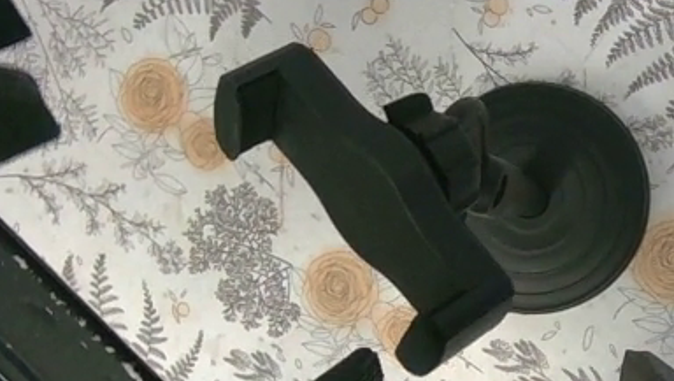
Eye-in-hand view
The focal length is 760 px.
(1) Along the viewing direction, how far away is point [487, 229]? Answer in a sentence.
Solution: Point [487, 229] is at a depth of 36.3 cm.
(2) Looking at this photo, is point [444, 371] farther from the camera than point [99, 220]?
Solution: no
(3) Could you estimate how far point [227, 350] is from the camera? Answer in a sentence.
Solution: The distance between the lens and point [227, 350] is 42.4 cm.
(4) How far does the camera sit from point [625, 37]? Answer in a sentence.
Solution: The camera depth at point [625, 37] is 35.4 cm.
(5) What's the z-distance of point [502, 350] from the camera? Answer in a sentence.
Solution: Point [502, 350] has a depth from the camera of 36.9 cm.
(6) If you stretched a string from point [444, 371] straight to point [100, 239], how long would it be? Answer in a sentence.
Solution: As the crow flies, point [444, 371] to point [100, 239] is 20.6 cm.
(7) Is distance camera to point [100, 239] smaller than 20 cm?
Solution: no
